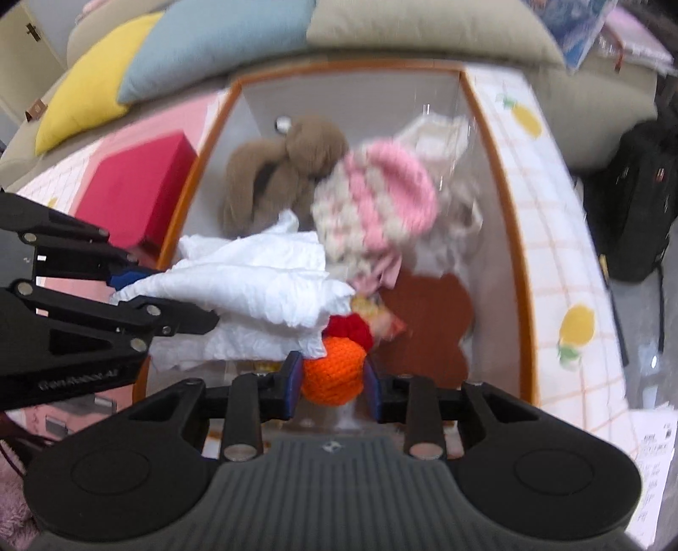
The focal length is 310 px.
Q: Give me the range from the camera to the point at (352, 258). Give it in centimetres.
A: 22.2 centimeters
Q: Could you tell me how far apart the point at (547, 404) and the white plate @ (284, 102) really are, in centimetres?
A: This image doesn't seem to have a white plate in it.
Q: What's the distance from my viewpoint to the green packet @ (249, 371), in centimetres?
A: I can't find the green packet in this picture.
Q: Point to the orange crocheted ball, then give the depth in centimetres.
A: (334, 373), 13.2 centimeters
